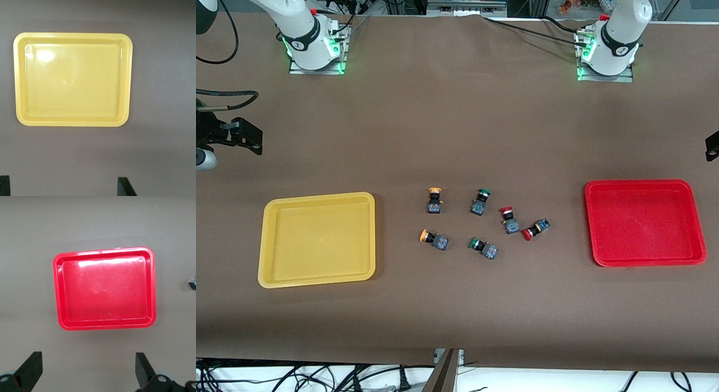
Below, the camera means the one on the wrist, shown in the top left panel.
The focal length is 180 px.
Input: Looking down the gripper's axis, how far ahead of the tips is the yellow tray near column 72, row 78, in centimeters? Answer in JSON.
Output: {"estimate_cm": 40.4}
